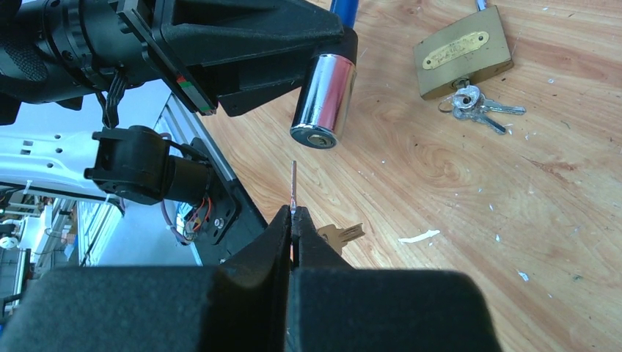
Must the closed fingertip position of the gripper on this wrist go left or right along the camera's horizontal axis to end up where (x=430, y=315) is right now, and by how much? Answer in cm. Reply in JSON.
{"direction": "right", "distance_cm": 1.8}

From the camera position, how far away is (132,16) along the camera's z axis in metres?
0.14

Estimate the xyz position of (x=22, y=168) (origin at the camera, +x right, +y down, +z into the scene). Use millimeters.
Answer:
(-316, -6, 345)

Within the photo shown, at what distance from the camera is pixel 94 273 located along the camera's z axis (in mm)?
34

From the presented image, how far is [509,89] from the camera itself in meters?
0.23

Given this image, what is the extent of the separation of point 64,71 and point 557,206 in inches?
12.03

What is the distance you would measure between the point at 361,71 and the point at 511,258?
0.22 m

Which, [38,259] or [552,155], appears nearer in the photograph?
[552,155]

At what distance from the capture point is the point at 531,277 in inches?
7.56

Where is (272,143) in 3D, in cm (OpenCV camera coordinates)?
(-4.5, -3.9, 40.0)

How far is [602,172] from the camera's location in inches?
7.13

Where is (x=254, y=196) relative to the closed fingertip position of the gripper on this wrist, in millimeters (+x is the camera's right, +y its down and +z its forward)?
(-62, 8, 251)

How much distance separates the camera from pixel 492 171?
0.723 feet

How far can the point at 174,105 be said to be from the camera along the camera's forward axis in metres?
0.66

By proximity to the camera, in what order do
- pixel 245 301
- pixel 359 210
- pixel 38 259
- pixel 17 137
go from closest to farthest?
pixel 245 301, pixel 359 210, pixel 17 137, pixel 38 259

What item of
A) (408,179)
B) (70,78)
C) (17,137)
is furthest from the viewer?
(17,137)

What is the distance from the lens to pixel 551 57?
0.21 metres

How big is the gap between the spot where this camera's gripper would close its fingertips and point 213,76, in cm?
9.3

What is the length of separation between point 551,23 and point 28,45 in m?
0.33

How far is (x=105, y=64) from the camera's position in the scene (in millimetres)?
179

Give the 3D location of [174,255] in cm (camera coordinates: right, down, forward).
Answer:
(-21.3, 13.0, 50.0)

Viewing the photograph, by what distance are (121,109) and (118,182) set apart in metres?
0.37

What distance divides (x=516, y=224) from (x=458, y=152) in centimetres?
6.4

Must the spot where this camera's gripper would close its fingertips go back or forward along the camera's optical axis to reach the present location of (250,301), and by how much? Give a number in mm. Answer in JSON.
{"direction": "back", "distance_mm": 103}

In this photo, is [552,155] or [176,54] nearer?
[176,54]

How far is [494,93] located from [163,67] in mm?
224

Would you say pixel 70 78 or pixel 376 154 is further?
pixel 376 154
